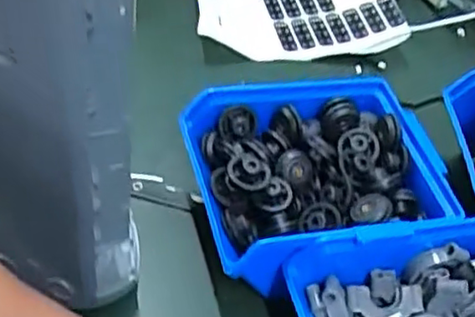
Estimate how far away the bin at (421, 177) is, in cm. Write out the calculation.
Edges: (209, 226), (427, 134)
True span ≈ 13.9 cm
Span in the image = √((427 - 209)² + (226 - 134)²) = 237 px
Focal length ≈ 630 px
Depth = focal length × true span / span in the image = 630 × 13.9 / 237 = 36.9 cm
